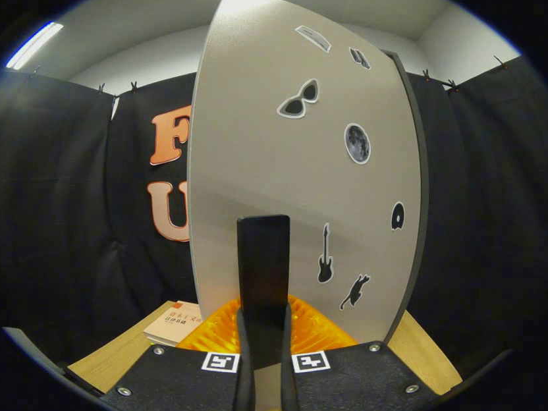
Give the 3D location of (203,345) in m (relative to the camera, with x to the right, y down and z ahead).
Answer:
(-0.033, 0.076, 0.078)

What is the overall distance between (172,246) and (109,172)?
54.9 centimetres

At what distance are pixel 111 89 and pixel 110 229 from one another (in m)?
1.07

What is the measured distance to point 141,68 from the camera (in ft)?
2.96

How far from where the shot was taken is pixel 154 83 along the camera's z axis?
0.82m

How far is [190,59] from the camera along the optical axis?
87.0 centimetres

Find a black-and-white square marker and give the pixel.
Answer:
(220, 361)

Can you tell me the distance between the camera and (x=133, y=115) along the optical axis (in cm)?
82.4

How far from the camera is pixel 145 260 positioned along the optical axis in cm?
83.0

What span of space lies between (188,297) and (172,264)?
18.4cm

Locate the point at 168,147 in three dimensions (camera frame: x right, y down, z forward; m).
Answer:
(-0.434, -0.281, 0.794)

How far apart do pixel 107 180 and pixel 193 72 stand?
736 millimetres

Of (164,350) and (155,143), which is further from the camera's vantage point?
(155,143)

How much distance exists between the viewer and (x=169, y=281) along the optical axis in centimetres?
82.3

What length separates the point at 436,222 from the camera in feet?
2.43

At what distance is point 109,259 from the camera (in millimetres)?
777

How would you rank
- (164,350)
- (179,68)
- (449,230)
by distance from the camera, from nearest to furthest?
(164,350) < (449,230) < (179,68)

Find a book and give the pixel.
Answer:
(175, 329)
